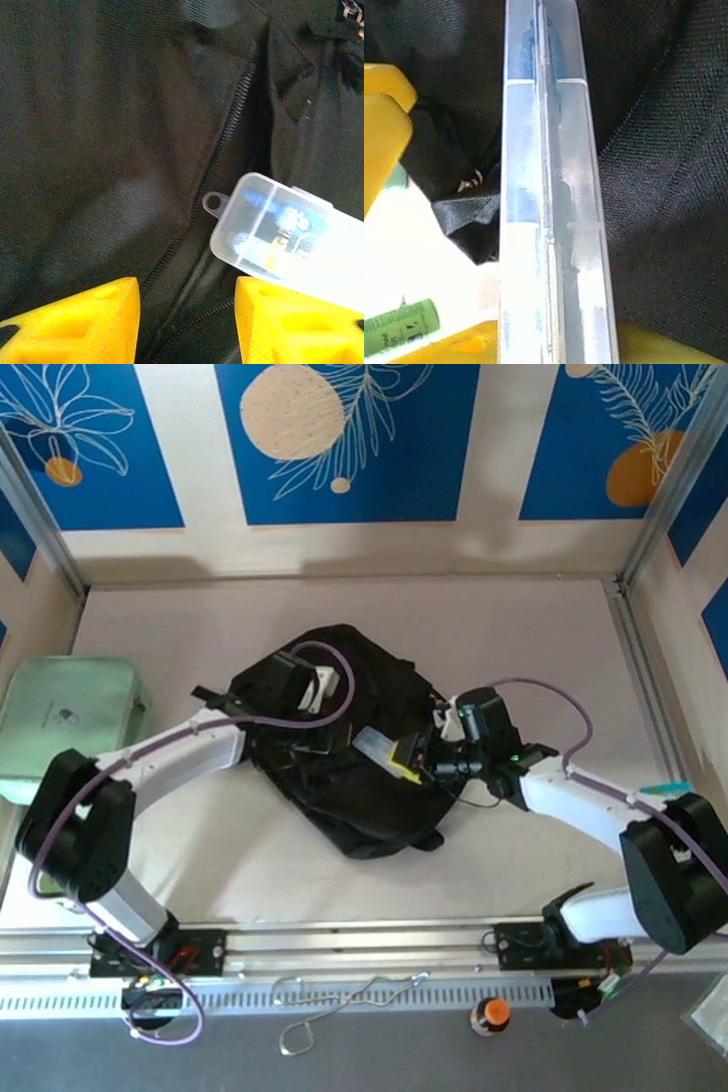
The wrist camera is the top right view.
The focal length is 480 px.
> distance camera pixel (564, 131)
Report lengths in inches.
3.6 in
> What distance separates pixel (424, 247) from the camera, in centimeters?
54.6 cm
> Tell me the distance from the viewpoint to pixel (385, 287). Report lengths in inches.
28.6 in
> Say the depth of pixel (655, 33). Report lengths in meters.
0.125 m
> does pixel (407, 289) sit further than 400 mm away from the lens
yes
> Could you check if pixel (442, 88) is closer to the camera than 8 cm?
no
